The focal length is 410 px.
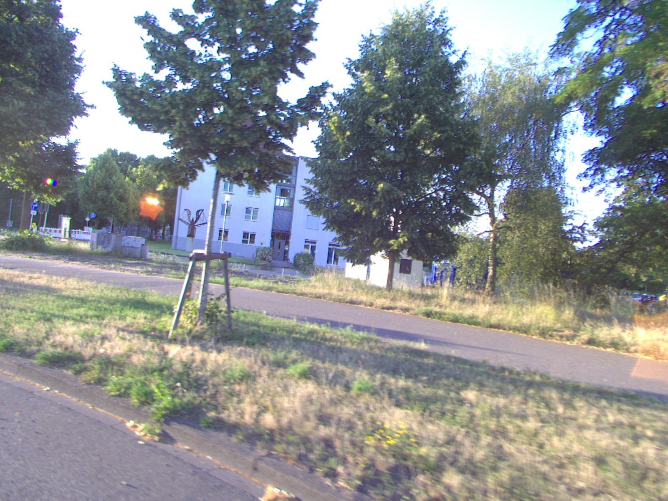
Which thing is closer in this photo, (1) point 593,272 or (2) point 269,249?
(1) point 593,272

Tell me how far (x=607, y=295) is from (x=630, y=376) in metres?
13.1

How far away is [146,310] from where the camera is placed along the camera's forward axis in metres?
7.74

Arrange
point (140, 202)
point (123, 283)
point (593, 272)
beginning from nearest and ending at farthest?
1. point (123, 283)
2. point (593, 272)
3. point (140, 202)

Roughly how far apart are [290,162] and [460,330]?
572 cm

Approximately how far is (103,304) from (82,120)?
610 cm

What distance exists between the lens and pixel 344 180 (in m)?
12.9

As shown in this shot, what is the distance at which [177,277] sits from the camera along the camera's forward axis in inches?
583

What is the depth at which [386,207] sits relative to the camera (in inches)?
487

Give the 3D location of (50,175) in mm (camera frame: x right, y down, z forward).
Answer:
(-13871, -3532, 20397)

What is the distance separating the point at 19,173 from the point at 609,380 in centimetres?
2469

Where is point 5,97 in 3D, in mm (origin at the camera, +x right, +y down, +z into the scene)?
(-7540, -3372, 9617)

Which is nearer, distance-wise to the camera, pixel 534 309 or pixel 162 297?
pixel 162 297

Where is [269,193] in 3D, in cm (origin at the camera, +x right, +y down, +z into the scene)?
(-107, -91, 692)

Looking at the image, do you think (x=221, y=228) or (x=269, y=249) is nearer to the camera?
(x=269, y=249)

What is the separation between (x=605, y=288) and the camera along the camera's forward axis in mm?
18144

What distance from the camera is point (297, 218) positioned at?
158 feet

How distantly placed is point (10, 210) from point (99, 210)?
20195mm

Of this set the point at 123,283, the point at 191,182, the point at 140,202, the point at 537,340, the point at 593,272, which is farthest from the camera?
the point at 140,202

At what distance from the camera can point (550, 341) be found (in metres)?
9.52

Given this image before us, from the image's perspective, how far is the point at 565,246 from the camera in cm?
1846

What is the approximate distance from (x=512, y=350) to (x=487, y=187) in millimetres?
6396

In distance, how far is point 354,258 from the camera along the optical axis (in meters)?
16.2
